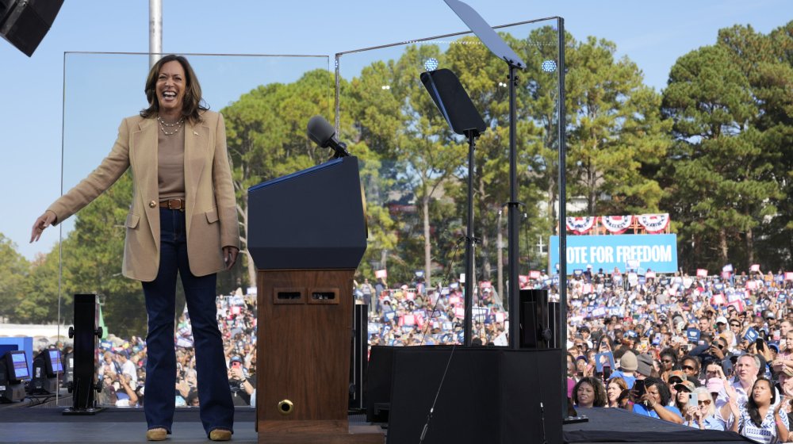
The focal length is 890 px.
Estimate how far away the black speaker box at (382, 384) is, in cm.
352.9
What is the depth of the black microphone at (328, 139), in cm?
273.2
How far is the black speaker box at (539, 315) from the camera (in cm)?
377.0
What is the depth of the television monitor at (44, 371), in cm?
697.3
